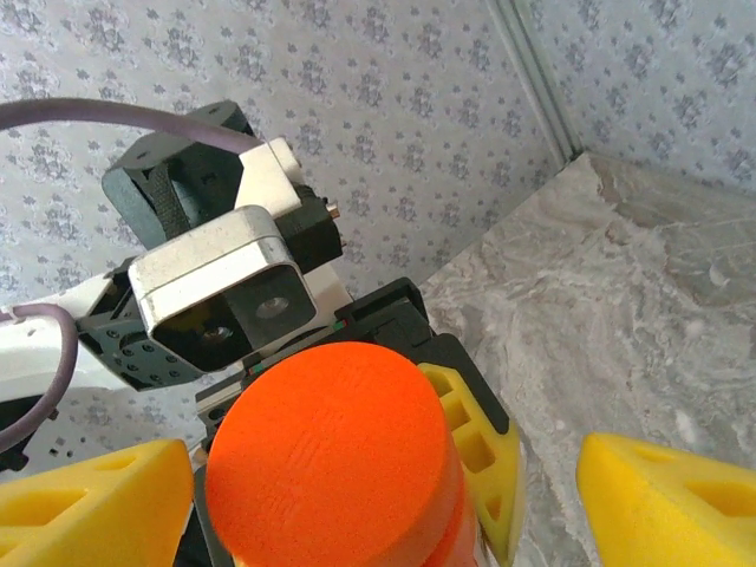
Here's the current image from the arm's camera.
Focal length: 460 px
distance gripper fingertips→the orange cap?
Answer:
15 millimetres.
